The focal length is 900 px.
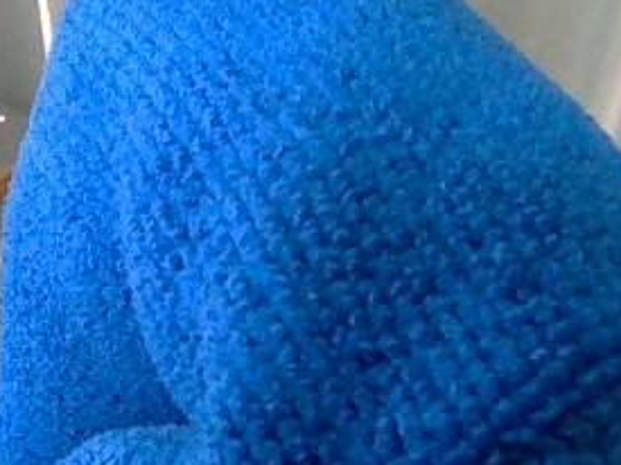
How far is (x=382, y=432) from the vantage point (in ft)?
0.21

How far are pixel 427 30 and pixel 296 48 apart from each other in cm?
1.3

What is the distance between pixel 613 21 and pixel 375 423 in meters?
0.46

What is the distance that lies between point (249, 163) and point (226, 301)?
0.48 inches

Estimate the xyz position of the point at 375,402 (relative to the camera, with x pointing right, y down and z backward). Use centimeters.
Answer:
(0.5, 1.3, -6.6)

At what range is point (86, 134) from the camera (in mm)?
95

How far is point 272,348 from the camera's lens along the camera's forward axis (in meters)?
0.07

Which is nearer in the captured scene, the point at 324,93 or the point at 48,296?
the point at 324,93

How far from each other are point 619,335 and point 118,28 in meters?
0.06

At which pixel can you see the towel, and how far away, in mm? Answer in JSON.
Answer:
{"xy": [389, 364], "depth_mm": 67}

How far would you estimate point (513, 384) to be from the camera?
6.4 cm

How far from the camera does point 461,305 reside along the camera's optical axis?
0.07 meters

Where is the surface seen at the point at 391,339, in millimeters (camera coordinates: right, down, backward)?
(6, 8, -68)

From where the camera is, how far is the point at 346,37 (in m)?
0.08

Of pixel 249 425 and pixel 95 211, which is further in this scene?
pixel 95 211

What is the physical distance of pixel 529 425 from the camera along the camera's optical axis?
64 mm

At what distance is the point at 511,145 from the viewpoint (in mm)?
75

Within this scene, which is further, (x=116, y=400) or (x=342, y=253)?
(x=116, y=400)
